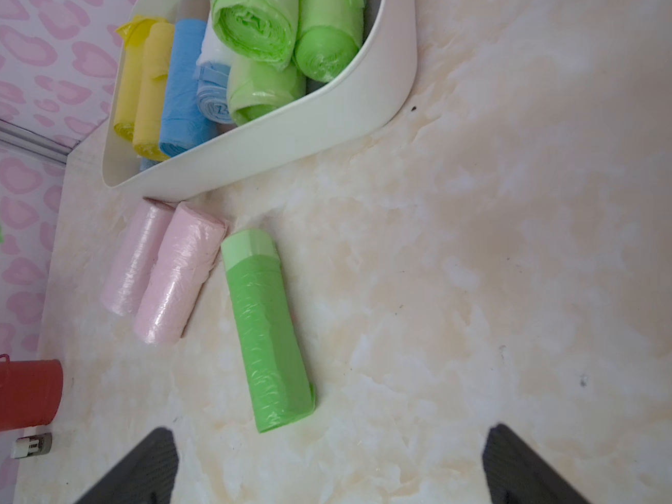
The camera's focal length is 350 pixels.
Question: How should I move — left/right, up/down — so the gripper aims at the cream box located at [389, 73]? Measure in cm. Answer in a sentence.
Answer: 4.2 centimetres to the right and 8.3 centimetres up should do it.

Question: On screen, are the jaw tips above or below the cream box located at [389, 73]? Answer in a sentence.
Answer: The jaw tips appear below the cream box located at [389, 73] in the shot.

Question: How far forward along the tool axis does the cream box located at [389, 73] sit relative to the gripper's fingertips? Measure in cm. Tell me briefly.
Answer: 19.3 centimetres more.

